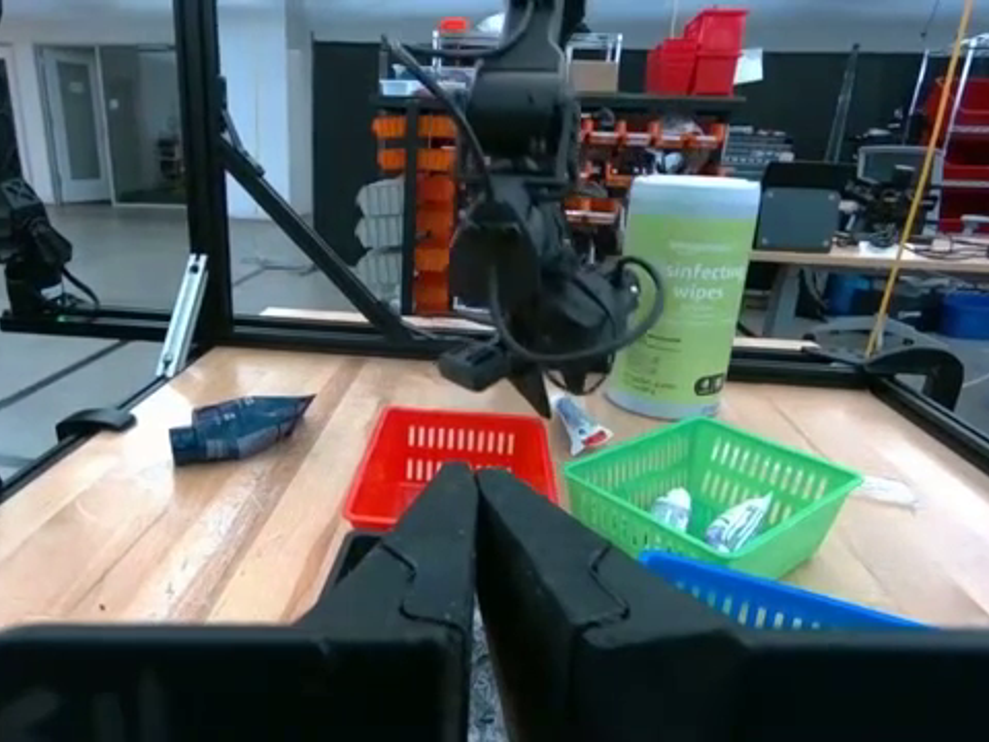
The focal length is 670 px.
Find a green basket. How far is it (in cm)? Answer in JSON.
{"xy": [699, 454], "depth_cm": 48.8}
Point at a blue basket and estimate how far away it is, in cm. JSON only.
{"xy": [763, 604], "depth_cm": 29.6}
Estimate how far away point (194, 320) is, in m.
0.762
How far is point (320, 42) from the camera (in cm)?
447.3
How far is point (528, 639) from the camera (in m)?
0.072
